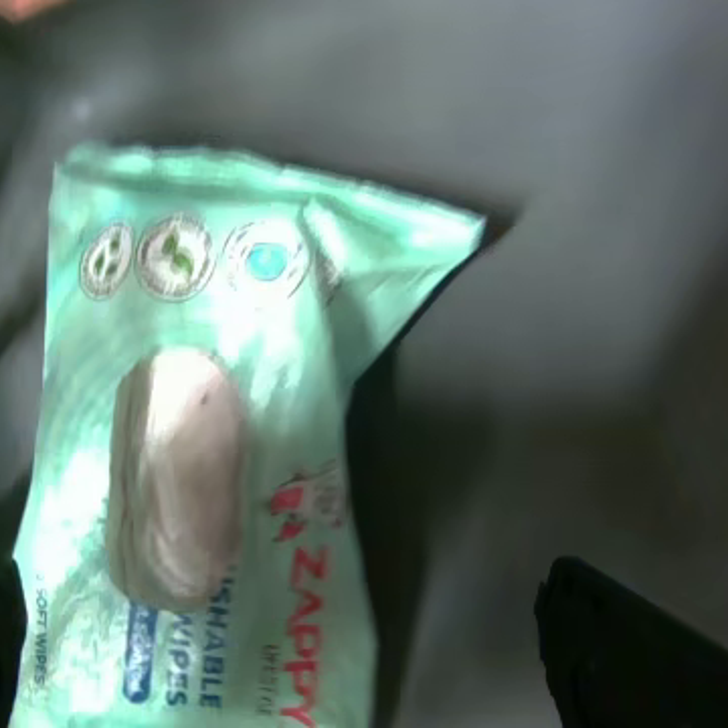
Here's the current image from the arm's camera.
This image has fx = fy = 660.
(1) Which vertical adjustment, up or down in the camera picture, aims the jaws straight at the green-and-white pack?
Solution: Up
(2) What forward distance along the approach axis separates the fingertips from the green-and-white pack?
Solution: 3.5 centimetres
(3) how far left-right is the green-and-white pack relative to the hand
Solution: 0.3 centimetres left
